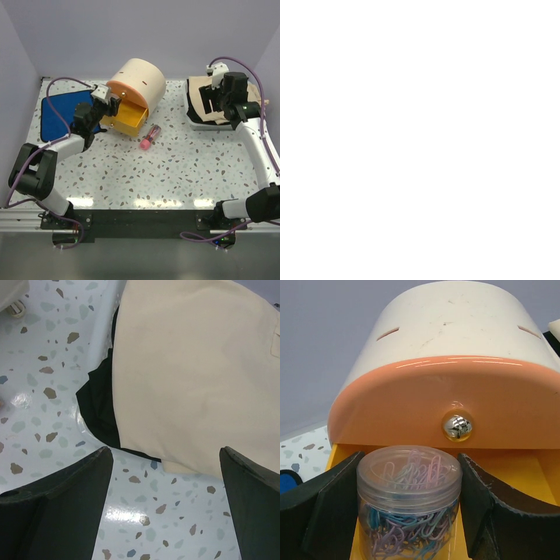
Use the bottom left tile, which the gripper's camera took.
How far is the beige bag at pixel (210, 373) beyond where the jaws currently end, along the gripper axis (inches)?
~5 inches
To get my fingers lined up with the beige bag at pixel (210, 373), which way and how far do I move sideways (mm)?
52 millimeters right
